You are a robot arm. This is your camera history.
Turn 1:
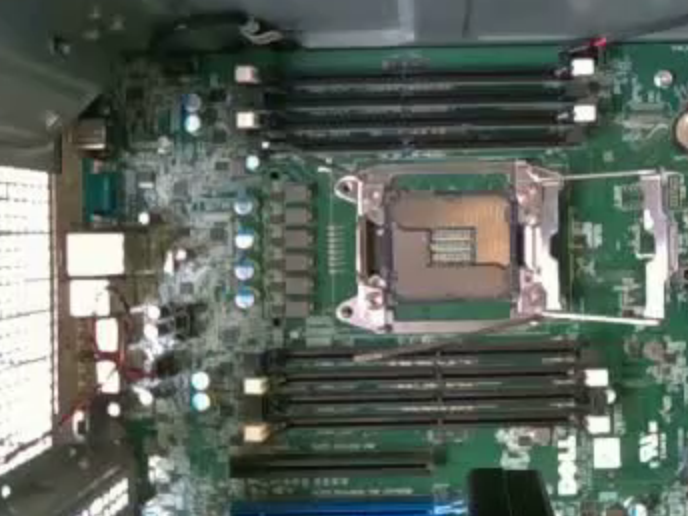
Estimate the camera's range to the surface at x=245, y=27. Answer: Approximately 32.9 cm
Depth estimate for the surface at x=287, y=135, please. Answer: Approximately 36.2 cm
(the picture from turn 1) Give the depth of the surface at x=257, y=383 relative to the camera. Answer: Approximately 35.1 cm
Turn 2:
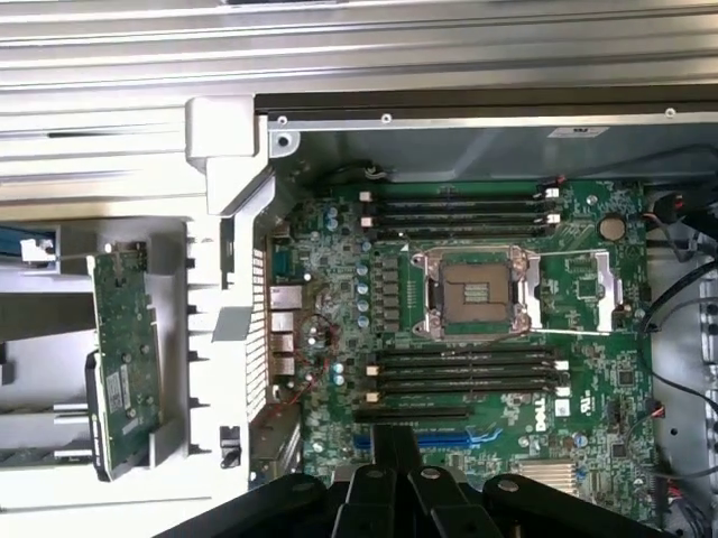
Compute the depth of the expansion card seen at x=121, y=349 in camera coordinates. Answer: Approximately 30.7 cm
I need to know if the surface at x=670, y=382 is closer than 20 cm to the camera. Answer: No
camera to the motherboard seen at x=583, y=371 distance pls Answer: Approximately 35.8 cm
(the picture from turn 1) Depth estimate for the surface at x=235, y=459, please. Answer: Approximately 36.9 cm
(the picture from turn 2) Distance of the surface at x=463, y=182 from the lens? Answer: Approximately 36.1 cm
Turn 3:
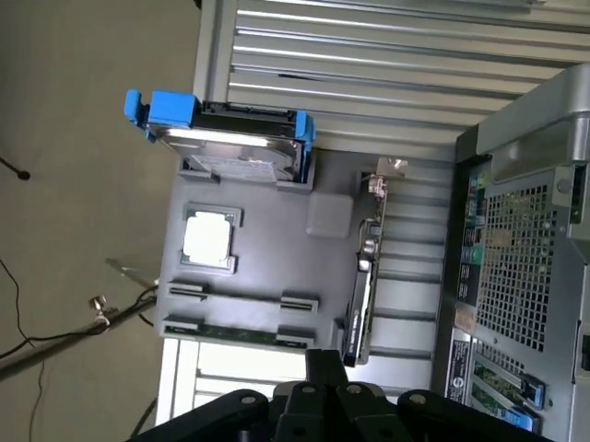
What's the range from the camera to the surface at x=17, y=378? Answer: Approximately 122.2 cm
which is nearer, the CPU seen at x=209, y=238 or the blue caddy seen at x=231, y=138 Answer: The blue caddy
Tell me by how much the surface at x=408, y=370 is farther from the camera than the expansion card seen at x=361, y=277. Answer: Approximately 8.2 cm
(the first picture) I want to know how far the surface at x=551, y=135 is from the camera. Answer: Approximately 34.7 cm
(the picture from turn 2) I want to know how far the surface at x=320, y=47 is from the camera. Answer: Approximately 38.4 cm
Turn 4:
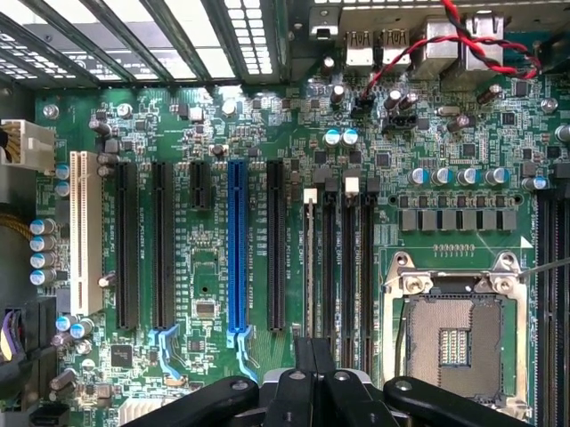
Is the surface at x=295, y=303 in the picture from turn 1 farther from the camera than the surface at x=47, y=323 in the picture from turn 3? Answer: No
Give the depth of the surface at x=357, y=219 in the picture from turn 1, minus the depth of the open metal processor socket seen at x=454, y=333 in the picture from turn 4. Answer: 17.0 cm
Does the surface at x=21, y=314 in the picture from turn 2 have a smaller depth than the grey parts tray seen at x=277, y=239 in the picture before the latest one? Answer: Yes
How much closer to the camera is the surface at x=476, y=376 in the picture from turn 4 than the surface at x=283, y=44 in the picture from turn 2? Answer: 19.7 cm
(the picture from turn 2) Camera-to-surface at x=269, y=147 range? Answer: Approximately 21.4 cm
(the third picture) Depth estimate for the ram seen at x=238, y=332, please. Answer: Approximately 35.6 cm
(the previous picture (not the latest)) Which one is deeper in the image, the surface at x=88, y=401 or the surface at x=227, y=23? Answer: The surface at x=88, y=401
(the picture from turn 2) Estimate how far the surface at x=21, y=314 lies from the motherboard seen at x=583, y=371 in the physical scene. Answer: Approximately 40.3 cm
